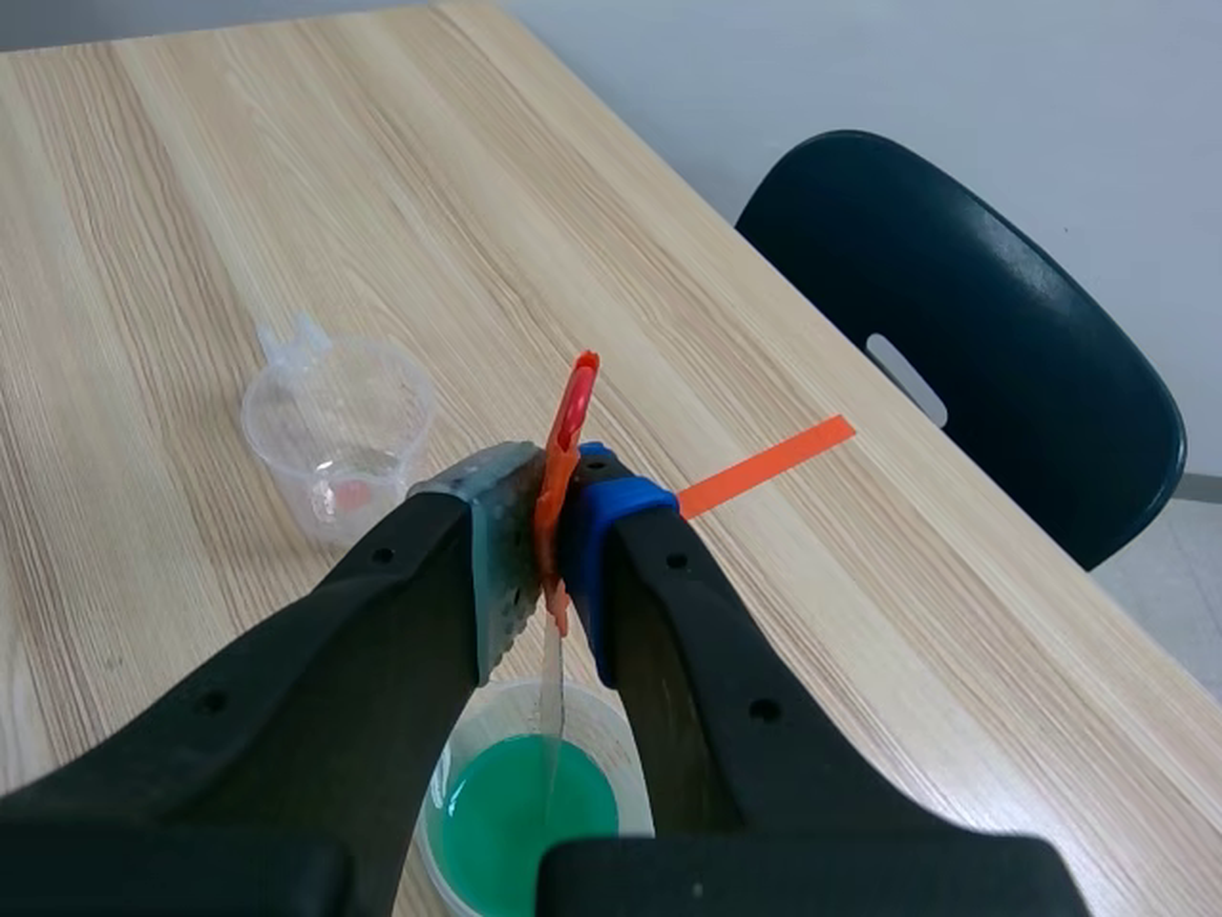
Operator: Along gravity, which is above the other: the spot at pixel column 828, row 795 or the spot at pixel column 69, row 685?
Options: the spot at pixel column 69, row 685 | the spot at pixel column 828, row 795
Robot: the spot at pixel column 828, row 795
